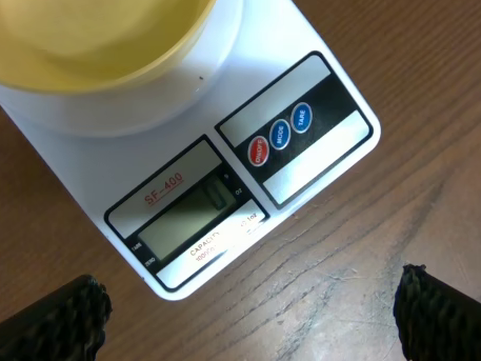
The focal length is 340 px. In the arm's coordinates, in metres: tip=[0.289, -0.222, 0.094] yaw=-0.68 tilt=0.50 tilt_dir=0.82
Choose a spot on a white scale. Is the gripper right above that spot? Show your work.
White scale: at (189, 157)
Going straight down, the gripper lands at: (245, 243)
Error right in the picture: about -0.029 m
Error up in the picture: about 0.045 m
Picture right, in the arm's axes = (cos(yaw), sin(yaw)) = (cos(-0.68), sin(-0.68)) = (0.778, -0.629)
Picture up, in the arm's axes = (-sin(yaw), cos(yaw)) = (0.629, 0.778)
Move = error right * picture right + error up * picture up = -0.029 * (0.778, -0.629) + 0.045 * (0.629, 0.778) = (0.006, 0.053) m
Goal = tip + move = (0.289, -0.222) + (0.006, 0.053) = (0.295, -0.169) m
Length of the move = sqrt(0.006^2 + 0.053^2) = 0.053 m
Lined up (within 0.02 m)? 0.053 >= 0.02, so no
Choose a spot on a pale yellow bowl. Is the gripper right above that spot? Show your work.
Pale yellow bowl: at (46, 36)
Going straight down, the gripper lands at: (245, 243)
Error right in the picture: about -0.091 m
Error up in the picture: about 0.096 m
Picture right, in the arm's axes = (cos(yaw), sin(yaw)) = (cos(-0.68), sin(-0.68)) = (0.778, -0.629)
Picture up, in the arm's axes = (-sin(yaw), cos(yaw)) = (0.629, 0.778)
Move = error right * picture right + error up * picture up = -0.091 * (0.778, -0.629) + 0.096 * (0.629, 0.778) = (-0.010, 0.132) m
Goal = tip + move = (0.289, -0.222) + (-0.010, 0.132) = (0.279, -0.090) m
Length of the move = sqrt((-0.010)^2 + 0.132^2) = 0.132 m
Lined up (within 0.02 m)? 0.132 >= 0.02, so no
